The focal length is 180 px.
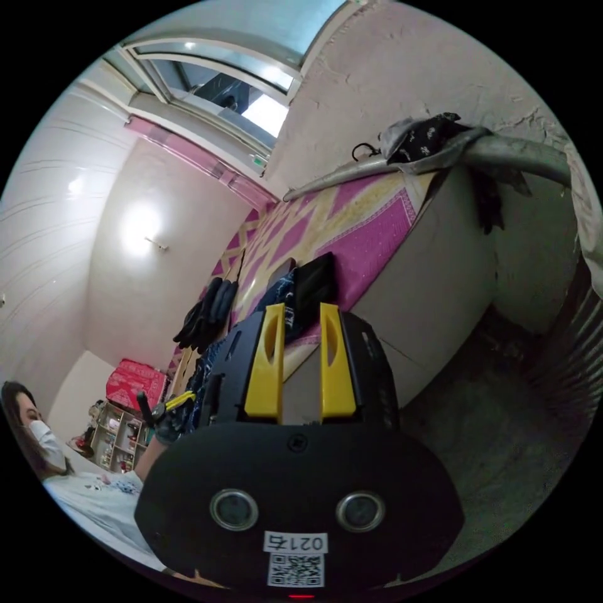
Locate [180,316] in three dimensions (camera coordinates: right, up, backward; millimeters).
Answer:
(-1948, -151, -2441)

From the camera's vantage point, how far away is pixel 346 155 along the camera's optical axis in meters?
0.48

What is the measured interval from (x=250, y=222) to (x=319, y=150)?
182.0cm

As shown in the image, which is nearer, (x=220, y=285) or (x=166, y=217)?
(x=220, y=285)

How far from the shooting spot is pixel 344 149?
18.13 inches

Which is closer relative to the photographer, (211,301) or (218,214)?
(211,301)

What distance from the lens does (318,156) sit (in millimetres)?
574

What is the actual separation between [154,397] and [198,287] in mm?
2273

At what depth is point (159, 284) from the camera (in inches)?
83.19

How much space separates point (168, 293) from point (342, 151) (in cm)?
280.0

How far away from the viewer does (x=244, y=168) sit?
4.729 feet

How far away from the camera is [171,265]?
6.745 feet

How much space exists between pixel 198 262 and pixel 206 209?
0.73 meters

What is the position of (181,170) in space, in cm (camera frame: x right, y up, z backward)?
(-151.8, 170.1, -152.2)

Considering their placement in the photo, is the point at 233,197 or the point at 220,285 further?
the point at 233,197

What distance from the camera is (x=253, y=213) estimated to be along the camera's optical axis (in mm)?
2077

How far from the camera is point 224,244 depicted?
7.068 feet
